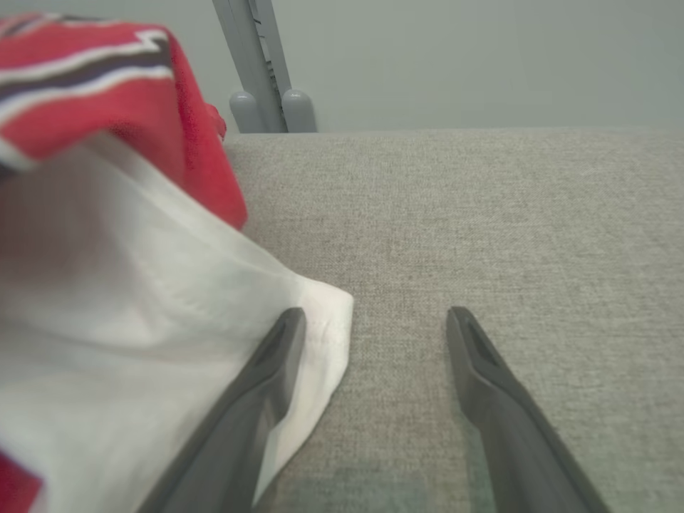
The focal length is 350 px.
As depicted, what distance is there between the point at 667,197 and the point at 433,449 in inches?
5.49

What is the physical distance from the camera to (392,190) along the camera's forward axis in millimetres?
153

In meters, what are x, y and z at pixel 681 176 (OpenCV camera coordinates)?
(0.146, -0.035, 0.140)

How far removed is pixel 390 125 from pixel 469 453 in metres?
0.486

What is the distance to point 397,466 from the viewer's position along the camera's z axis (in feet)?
0.254

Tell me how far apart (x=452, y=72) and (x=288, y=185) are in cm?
37.3

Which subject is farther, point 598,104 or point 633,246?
point 598,104

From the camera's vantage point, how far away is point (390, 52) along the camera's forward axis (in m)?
0.434

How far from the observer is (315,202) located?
5.97 inches

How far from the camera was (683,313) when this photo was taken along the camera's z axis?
0.095 metres

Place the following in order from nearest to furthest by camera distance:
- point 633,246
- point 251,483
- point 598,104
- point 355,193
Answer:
point 251,483 → point 633,246 → point 355,193 → point 598,104

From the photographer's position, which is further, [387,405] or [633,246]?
[633,246]

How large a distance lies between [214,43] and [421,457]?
20.04 inches

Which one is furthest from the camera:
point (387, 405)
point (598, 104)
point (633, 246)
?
point (598, 104)

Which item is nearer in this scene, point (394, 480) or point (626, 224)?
point (394, 480)

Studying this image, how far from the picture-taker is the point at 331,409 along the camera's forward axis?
0.291 ft

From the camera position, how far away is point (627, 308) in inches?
3.89

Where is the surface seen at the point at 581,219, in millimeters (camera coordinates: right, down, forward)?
(91, -14, 128)

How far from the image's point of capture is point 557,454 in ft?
0.179

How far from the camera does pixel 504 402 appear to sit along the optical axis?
66 millimetres

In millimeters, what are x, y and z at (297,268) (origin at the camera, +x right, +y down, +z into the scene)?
(-16, 4, 124)

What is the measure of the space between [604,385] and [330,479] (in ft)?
0.242

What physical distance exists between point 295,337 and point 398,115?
463 millimetres
